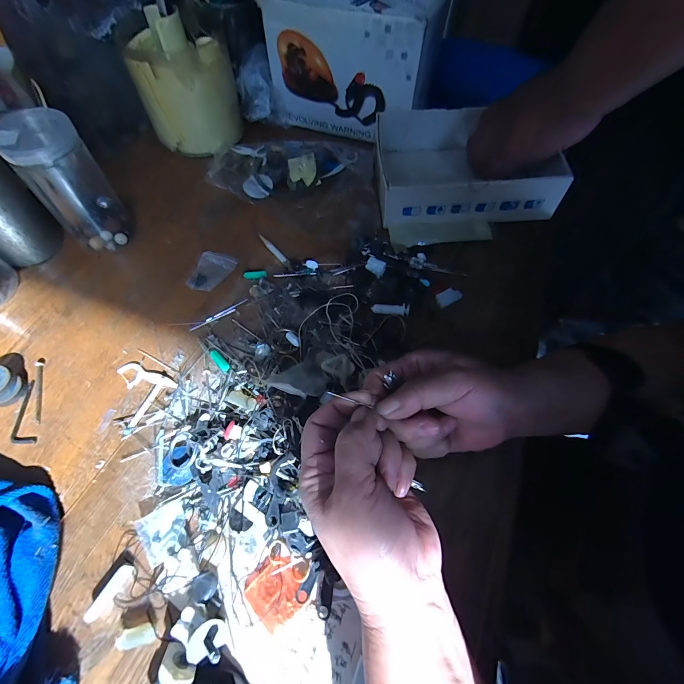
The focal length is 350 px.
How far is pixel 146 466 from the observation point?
28.3 cm

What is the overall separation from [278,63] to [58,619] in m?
0.61

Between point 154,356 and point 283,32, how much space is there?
0.42 m

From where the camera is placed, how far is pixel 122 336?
34.3 cm

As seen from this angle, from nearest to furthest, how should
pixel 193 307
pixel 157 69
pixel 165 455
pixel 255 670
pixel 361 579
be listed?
1. pixel 361 579
2. pixel 255 670
3. pixel 165 455
4. pixel 193 307
5. pixel 157 69

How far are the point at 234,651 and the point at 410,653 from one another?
0.13 metres

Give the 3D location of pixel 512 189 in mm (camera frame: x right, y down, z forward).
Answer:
(188, -168, 381)

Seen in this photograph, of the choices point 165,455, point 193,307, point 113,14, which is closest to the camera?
point 165,455

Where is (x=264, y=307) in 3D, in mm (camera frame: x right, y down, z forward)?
(-81, -36, 361)

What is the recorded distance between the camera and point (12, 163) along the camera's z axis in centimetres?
30.0

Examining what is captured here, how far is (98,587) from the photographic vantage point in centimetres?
24.4

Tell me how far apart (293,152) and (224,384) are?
31.4cm

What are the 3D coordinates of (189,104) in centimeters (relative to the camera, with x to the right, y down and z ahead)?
(-18.9, -29.4, 42.9)

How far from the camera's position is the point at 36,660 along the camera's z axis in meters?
0.22

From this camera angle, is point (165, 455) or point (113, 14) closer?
point (165, 455)

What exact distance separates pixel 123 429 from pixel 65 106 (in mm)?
433

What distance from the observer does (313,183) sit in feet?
1.49

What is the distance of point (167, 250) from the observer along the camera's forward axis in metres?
0.40

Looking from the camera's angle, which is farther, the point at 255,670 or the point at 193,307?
the point at 193,307

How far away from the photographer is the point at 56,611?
23.7cm

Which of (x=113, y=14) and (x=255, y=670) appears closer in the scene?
(x=255, y=670)

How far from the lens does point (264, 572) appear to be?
9.71 inches
